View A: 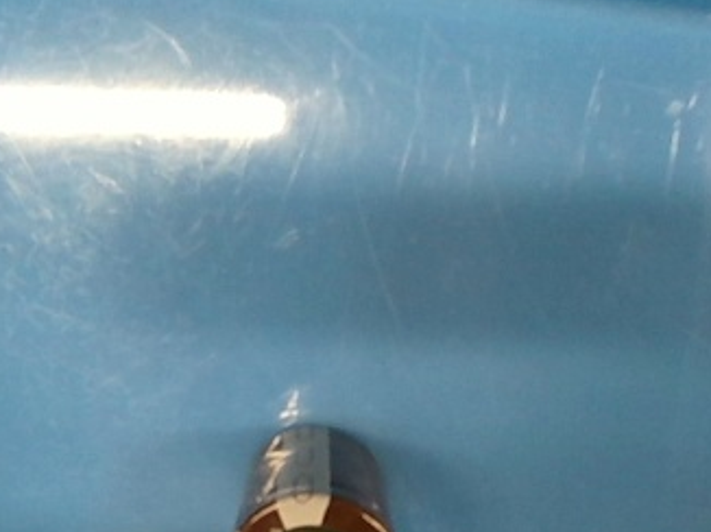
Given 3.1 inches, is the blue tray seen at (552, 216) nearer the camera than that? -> no
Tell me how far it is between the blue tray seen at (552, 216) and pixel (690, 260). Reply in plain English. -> Looks like 1.2 inches.
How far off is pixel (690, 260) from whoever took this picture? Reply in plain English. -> That's 7.0 inches.
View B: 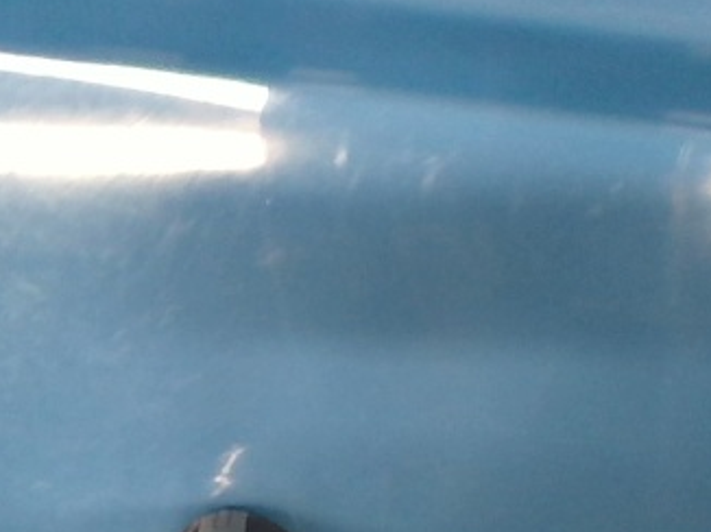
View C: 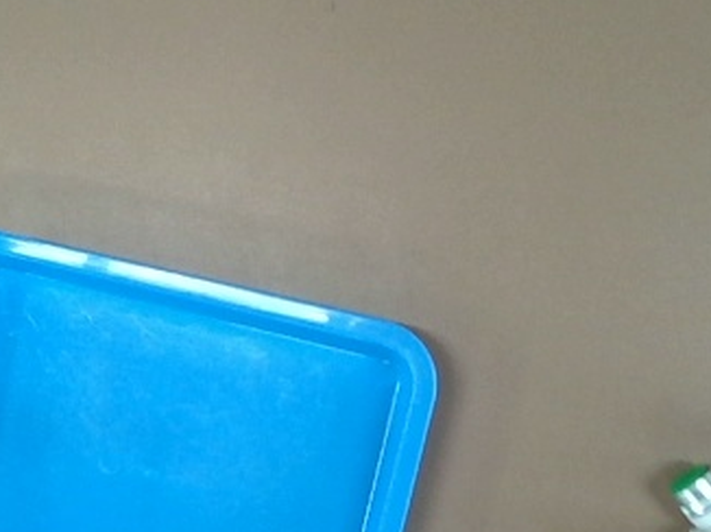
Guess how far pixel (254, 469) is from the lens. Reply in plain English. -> Pixel (254, 469) sits about 20.3 inches away.
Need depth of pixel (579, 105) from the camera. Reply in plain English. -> Approximately 19.6 inches.
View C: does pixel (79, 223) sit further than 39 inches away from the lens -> no
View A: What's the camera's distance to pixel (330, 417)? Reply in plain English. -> 7.1 inches from the camera.
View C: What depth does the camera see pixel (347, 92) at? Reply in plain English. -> It's 20.5 inches away.
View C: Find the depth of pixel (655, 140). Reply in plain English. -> Looks like 19.3 inches.
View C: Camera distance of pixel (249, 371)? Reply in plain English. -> The depth is 20.5 inches.
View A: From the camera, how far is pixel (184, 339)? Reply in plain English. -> The depth is 7.0 inches.
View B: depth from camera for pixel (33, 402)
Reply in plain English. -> It's roughly 6.8 inches from the lens.
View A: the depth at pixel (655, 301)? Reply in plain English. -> Approximately 7.0 inches.
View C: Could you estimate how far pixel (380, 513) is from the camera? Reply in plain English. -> Around 18.8 inches.
